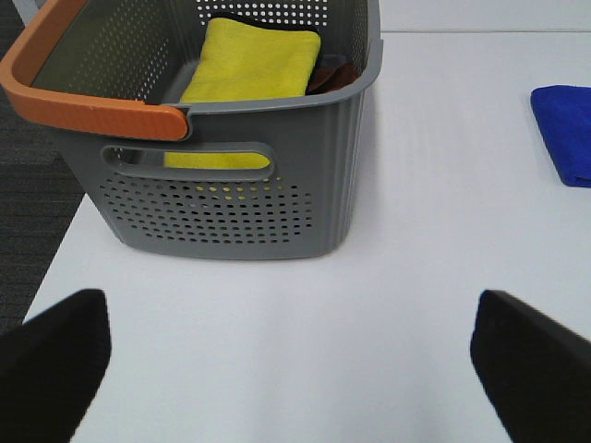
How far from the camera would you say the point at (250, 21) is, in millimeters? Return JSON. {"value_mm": 554}
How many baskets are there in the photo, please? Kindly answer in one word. One
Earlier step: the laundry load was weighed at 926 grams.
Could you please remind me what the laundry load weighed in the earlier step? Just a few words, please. 926 grams
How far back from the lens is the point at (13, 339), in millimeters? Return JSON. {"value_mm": 90}
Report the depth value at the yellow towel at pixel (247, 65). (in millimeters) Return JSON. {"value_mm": 515}
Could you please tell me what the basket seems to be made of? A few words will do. Grey plastic with holes
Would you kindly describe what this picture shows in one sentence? A grey basket with an orange handle holds a folded yellow cloth and something dark on a white table, with a folded blue cloth at the right and two black gripper fingers in the foreground.
